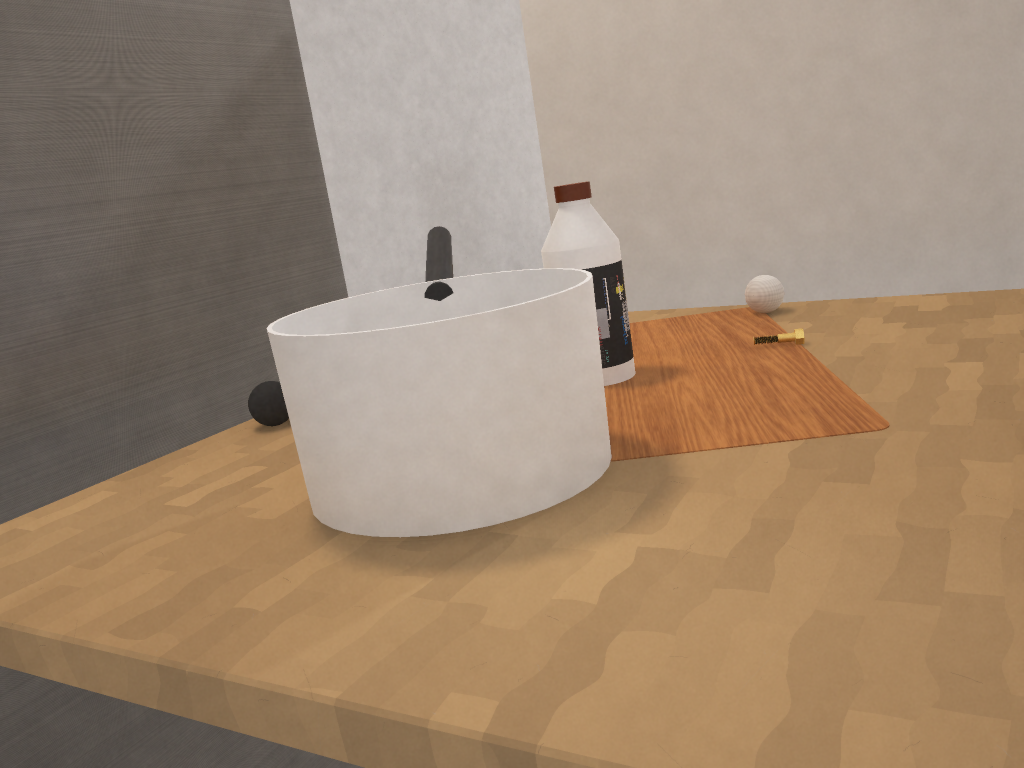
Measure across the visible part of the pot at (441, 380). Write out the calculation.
True size: about 18.4 cm
Opposite edges: (289, 419), (598, 342)
Size in the image = sqrt((598 - 289)^2 + (419 - 342)^2) = 318 px
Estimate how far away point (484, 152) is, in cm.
515.3
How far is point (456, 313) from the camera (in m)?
0.637
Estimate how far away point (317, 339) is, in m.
0.459
